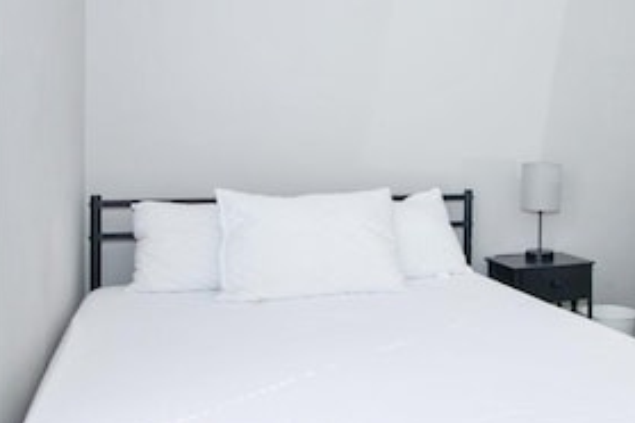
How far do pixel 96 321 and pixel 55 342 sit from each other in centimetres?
15

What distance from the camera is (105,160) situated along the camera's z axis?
316 centimetres

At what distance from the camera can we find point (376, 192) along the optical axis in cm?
296

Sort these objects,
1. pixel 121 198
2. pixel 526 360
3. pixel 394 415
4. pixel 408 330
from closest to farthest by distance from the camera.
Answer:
pixel 394 415 < pixel 526 360 < pixel 408 330 < pixel 121 198

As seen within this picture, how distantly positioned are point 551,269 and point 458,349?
4.45ft

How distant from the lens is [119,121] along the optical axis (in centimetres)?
315

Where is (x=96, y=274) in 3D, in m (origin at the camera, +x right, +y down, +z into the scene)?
(-0.80, 0.23, 3.12)

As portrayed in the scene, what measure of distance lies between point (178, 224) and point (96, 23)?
870mm

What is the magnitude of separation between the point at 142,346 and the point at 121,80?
1378mm

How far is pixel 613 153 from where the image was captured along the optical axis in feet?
11.6

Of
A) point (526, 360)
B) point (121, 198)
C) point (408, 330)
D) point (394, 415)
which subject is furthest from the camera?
point (121, 198)

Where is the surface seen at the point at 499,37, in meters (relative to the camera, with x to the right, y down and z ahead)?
(0.84, -0.81, 3.37)

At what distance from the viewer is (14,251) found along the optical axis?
1.85m

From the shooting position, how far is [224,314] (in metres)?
2.42

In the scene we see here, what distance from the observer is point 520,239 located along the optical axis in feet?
11.4

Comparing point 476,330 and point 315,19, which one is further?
point 315,19

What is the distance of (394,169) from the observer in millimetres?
3324

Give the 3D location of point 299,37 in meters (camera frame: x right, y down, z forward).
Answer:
(-0.06, -0.74, 3.23)

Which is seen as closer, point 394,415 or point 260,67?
point 394,415

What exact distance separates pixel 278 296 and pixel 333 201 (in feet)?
1.43

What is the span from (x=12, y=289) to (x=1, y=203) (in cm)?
23

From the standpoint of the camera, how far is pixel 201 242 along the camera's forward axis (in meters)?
2.84

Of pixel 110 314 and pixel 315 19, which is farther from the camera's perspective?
pixel 315 19
